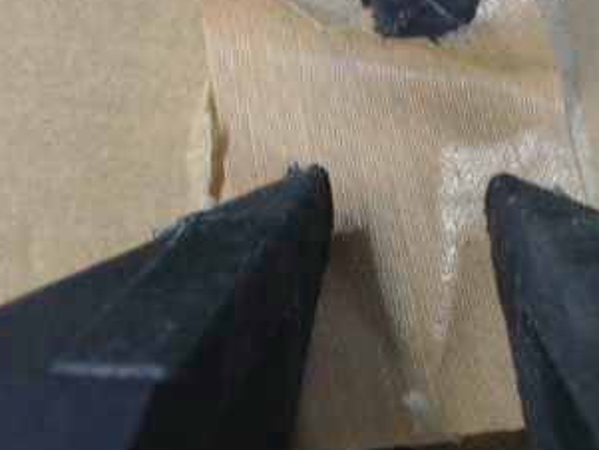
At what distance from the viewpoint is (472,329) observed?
17.4 centimetres

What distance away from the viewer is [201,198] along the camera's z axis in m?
0.17

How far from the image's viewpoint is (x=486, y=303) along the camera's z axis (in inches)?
6.86

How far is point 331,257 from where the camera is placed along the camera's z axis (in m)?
0.18

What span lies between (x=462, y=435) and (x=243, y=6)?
0.07 meters

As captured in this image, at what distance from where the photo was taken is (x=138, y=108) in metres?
0.18

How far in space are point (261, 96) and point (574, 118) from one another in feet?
0.15

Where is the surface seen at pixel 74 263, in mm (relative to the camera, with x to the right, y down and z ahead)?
(-28, 5, 169)

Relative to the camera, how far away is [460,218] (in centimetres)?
17.8

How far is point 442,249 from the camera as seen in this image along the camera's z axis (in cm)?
17.7

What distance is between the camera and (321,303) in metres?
0.17

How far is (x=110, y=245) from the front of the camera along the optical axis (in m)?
0.17

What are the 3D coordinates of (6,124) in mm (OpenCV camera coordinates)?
(-39, -14, 179)

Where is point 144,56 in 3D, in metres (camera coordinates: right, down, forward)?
(-0.022, -0.024, 0.185)

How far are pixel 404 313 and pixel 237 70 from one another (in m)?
0.04
